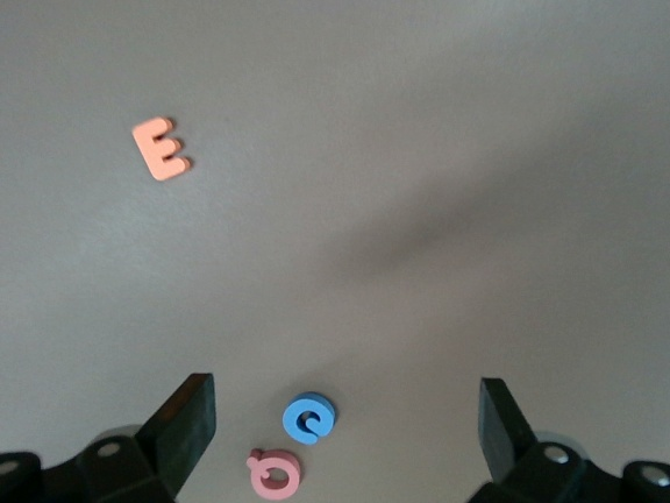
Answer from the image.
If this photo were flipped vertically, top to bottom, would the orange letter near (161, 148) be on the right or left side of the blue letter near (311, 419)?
left
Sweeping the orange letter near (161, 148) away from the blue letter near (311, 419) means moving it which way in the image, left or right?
left
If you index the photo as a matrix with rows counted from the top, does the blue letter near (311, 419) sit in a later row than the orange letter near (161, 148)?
yes
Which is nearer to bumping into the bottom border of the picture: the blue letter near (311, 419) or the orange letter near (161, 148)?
the blue letter
